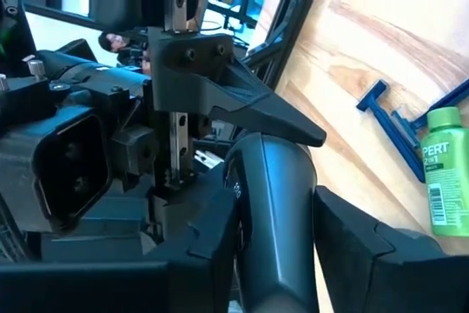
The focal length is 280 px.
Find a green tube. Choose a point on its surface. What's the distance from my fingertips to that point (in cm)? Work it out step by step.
Where the fingertips would meet: pixel (279, 204), depth ≈ 10.9 cm
Green tube: pixel (459, 208), depth ≈ 19.9 cm
Forward = object depth - fingertip depth = 19.9 - 10.9 = 9.0 cm
Right of the fingertips ≈ 13.7 cm
Down from the fingertips ≈ 1.8 cm
Straight-line distance = sqrt(forward^2 + right^2 + down^2) = sqrt(9.0^2 + 13.7^2 + 1.8^2) = 16.5 cm
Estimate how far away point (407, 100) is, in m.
0.273
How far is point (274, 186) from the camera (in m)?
0.102
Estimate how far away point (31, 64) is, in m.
0.126
